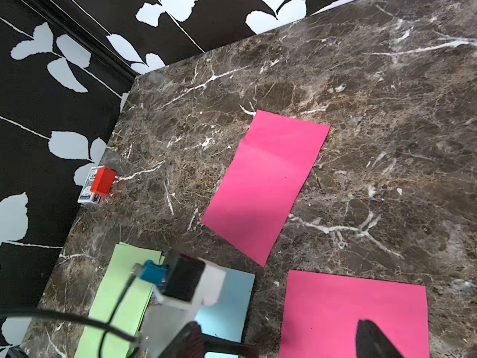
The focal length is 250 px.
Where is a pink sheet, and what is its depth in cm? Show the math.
Position in the image: (246, 214)
Opposite edges: (232, 244), (293, 118)
Size in the image = √((293 - 232)² + (244 - 118)²) = 140 px
Physical size ≈ 20.6 cm
Distance = focal length × physical size / size in the image = 250 × 20.6 / 140 = 36.8 cm
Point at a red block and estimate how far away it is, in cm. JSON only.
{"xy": [104, 180], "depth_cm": 58.4}
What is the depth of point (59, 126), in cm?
63.7
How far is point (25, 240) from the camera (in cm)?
58.6
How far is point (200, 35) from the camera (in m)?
0.590
